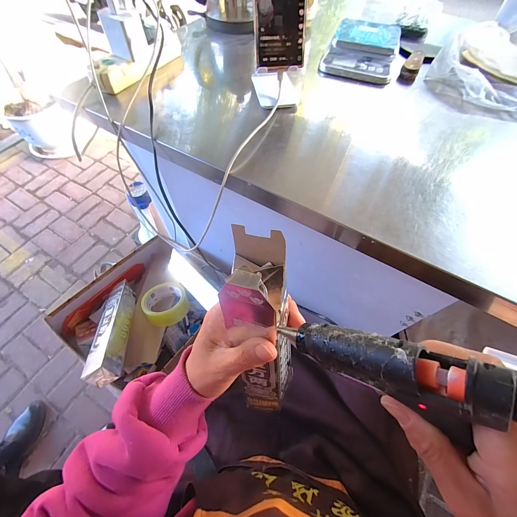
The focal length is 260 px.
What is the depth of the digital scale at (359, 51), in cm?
50.8
